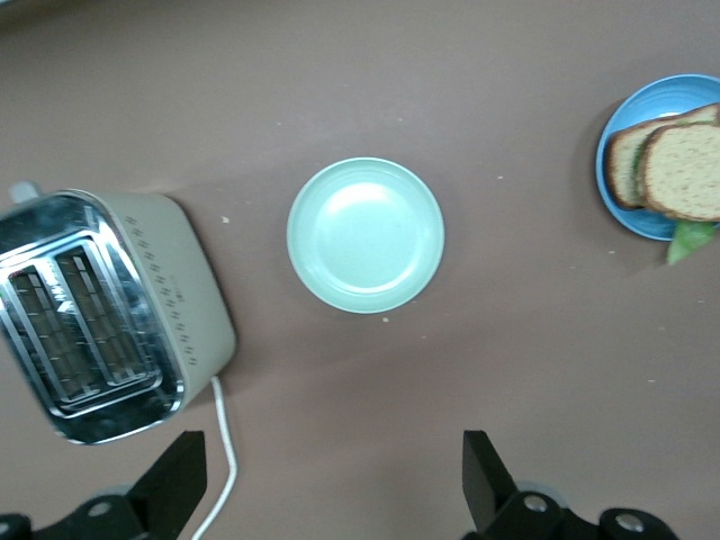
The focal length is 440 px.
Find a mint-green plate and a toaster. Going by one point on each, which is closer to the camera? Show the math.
Mint-green plate: at (366, 235), depth ≈ 57.5 cm
Toaster: at (96, 316), depth ≈ 43.2 cm
Comparison: 43.2 < 57.5
Closer to the camera: toaster
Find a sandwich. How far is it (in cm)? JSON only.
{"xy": [675, 169], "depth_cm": 49.4}
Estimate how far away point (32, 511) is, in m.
0.66
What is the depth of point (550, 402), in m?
0.61
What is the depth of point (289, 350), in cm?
61.0
